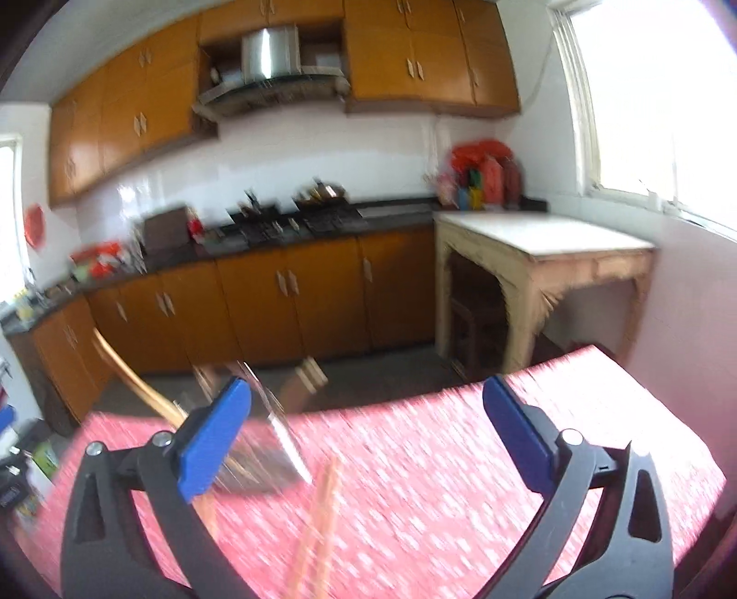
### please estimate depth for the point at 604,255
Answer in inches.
approximately 25 in

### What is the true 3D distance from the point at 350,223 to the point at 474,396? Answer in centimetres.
approximately 122 cm

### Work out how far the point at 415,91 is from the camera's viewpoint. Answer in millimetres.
approximately 1235 mm

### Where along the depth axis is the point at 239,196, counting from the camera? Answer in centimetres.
approximately 165 cm

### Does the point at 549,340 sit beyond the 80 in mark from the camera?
no

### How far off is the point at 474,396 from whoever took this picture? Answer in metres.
approximately 0.45 m

